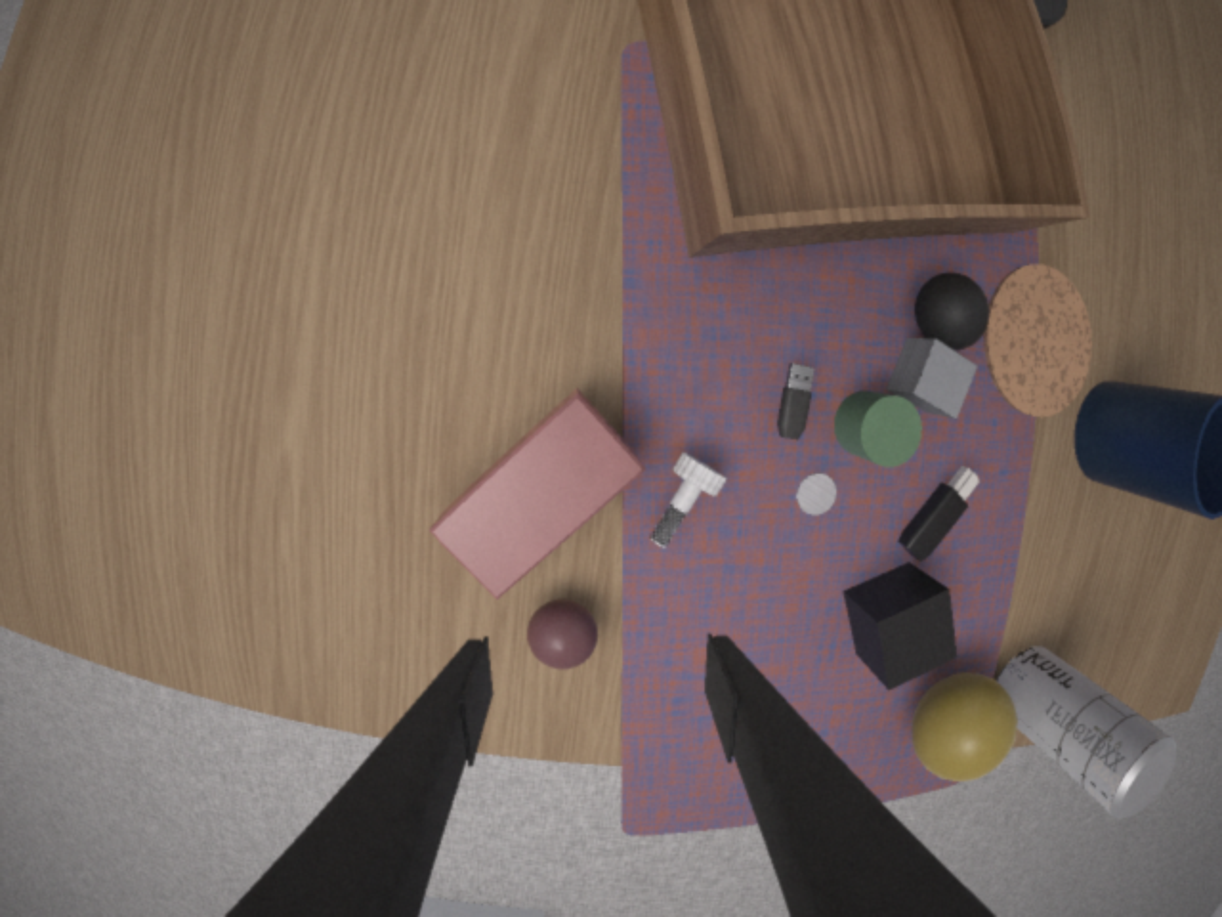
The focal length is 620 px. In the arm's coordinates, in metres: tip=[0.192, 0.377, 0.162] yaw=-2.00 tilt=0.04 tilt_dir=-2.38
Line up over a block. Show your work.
Block: at (537, 493)
Spot straight below the gripper: (583, 499)
Gap right in the picture: about -0.019 m
Gap up in the picture: about 0.002 m
Picture right, in the arm's axes = (cos(yaw), sin(yaw)) = (cos(-2.00), sin(-2.00)) = (-0.416, -0.909)
Picture up, in the arm's axes = (-sin(yaw), cos(yaw)) = (0.909, -0.416)
Move = gap right * picture right + gap up * picture up = -0.019 * (-0.416, -0.909) + 0.002 * (0.909, -0.416) = (0.010, 0.016) m
New position = tip + move = (0.192, 0.377) + (0.010, 0.016) = (0.202, 0.393) m
Length of the move = sqrt(0.010^2 + 0.016^2) = 0.019 m
Lined up before the move (within 0.02 m)? 0.019 < 0.02, so yes
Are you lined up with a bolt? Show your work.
Bolt: at (686, 495)
Spot straight below the gripper: (583, 499)
Gap right in the picture: about 0.048 m
Gap up in the picture: about -0.004 m
Picture right, in the arm's axes = (cos(yaw), sin(yaw)) = (cos(-2.00), sin(-2.00)) = (-0.416, -0.909)
Picture up, in the arm's axes = (-sin(yaw), cos(yaw)) = (0.909, -0.416)
Move = gap right * picture right + gap up * picture up = 0.048 * (-0.416, -0.909) + (-0.004) * (0.909, -0.416) = (-0.024, -0.042) m
New position = tip + move = (0.192, 0.377) + (-0.024, -0.042) = (0.168, 0.335) m
Length of the move = sqrt((-0.024)^2 + (-0.042)^2) = 0.048 m
Lined up (within 0.02 m)? 0.048 >= 0.02, so no
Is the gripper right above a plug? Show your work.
Plug: at (795, 402)
Spot straight below the gripper: (583, 499)
Gap right in the picture: about 0.102 m
Gap up in the picture: about 0.038 m
Picture right, in the arm's axes = (cos(yaw), sin(yaw)) = (cos(-2.00), sin(-2.00)) = (-0.416, -0.909)
Picture up, in the arm's axes = (-sin(yaw), cos(yaw)) = (0.909, -0.416)
Move = gap right * picture right + gap up * picture up = 0.102 * (-0.416, -0.909) + 0.038 * (0.909, -0.416) = (-0.008, -0.109) m
New position = tip + move = (0.192, 0.377) + (-0.008, -0.109) = (0.184, 0.268) m
Length of the move = sqrt((-0.008)^2 + (-0.109)^2) = 0.109 m
Lined up (within 0.02 m)? 0.109 >= 0.02, so no
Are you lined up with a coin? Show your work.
Coin: at (816, 493)
Spot straight below the gripper: (583, 499)
Gap right in the picture: about 0.119 m
Gap up in the picture: about -0.009 m
Picture right, in the arm's axes = (cos(yaw), sin(yaw)) = (cos(-2.00), sin(-2.00)) = (-0.416, -0.909)
Picture up, in the arm's axes = (-sin(yaw), cos(yaw)) = (0.909, -0.416)
Move = gap right * picture right + gap up * picture up = 0.119 * (-0.416, -0.909) + (-0.009) * (0.909, -0.416) = (-0.058, -0.104) m
New position = tip + move = (0.192, 0.377) + (-0.058, -0.104) = (0.134, 0.273) m
Length of the move = sqrt((-0.058)^2 + (-0.104)^2) = 0.119 m
Lined up (within 0.02 m)? 0.119 >= 0.02, so no
